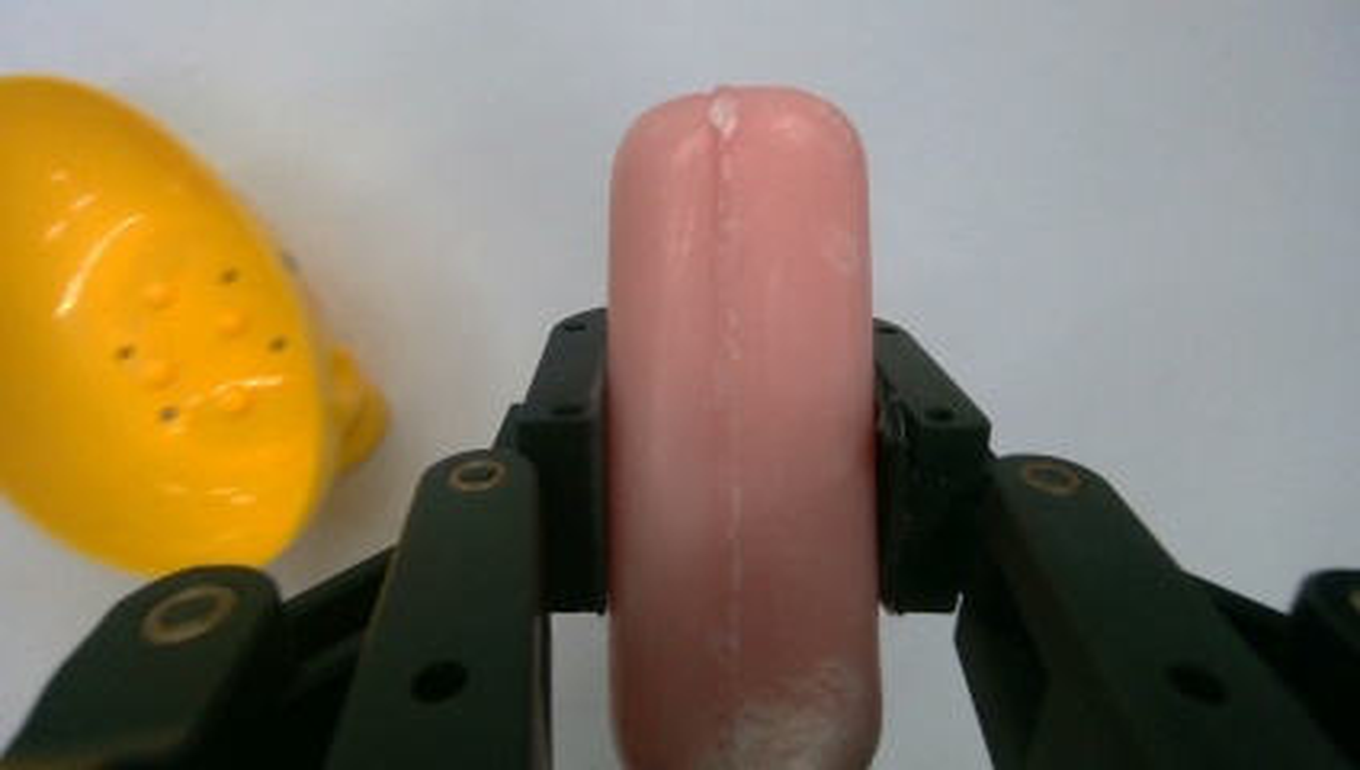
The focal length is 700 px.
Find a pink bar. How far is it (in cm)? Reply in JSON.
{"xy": [742, 559], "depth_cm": 7.6}
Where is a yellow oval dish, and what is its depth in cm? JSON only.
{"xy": [190, 412], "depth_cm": 16.5}
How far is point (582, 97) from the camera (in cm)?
22.7
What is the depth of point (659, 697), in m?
0.078
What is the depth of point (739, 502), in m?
0.076
